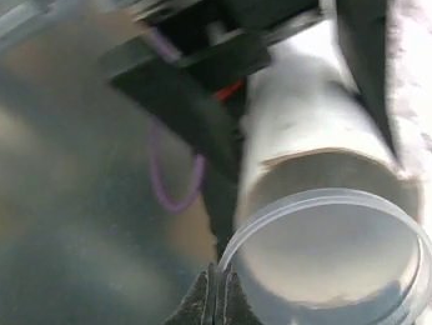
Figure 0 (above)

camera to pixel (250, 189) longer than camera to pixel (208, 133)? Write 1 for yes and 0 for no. 0
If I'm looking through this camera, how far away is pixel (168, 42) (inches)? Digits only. 8.8
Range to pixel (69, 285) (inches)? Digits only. 22.2
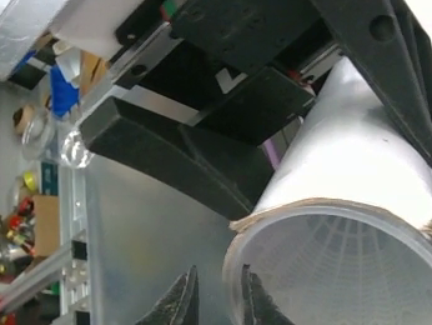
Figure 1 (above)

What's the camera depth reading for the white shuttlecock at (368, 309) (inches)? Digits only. 5.9
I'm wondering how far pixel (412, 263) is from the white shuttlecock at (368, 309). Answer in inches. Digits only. 0.9
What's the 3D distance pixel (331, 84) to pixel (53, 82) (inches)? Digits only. 94.1
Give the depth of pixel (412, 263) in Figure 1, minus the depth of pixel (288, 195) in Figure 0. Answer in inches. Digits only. -1.2
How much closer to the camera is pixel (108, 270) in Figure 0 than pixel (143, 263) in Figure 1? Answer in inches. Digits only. 4.9
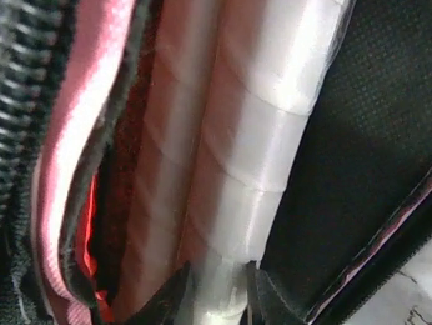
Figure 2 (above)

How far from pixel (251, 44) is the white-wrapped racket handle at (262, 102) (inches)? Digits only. 0.5
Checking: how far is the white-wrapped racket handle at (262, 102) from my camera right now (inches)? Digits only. 4.7
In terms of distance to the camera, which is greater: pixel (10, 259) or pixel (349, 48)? pixel (349, 48)
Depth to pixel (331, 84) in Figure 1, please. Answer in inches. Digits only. 9.1
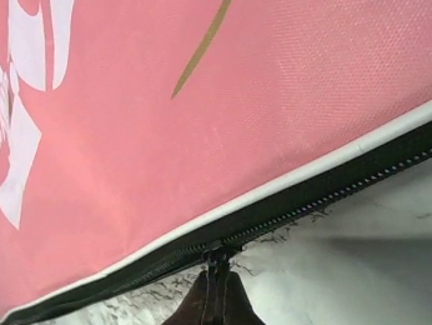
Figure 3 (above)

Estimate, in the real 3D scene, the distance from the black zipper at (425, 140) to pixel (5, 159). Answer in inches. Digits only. 8.8
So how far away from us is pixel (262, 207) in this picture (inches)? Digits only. 4.8
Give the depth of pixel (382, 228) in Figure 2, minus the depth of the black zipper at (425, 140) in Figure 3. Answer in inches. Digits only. 1.2
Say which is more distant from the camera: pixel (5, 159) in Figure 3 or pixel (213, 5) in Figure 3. pixel (5, 159) in Figure 3
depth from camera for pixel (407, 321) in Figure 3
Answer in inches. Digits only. 5.1
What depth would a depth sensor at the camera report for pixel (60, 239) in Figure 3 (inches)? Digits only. 9.1
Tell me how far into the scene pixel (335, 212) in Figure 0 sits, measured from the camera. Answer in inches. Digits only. 6.9
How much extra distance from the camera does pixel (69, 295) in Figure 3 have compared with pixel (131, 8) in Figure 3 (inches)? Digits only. 4.0
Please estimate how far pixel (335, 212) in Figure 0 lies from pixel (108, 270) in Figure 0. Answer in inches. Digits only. 16.4
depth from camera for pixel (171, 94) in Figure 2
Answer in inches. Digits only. 5.3
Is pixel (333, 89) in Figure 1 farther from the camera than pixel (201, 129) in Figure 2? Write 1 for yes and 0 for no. 1
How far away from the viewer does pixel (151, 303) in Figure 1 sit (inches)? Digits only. 24.8
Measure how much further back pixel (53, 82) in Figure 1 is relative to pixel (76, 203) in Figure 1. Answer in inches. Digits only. 63.1
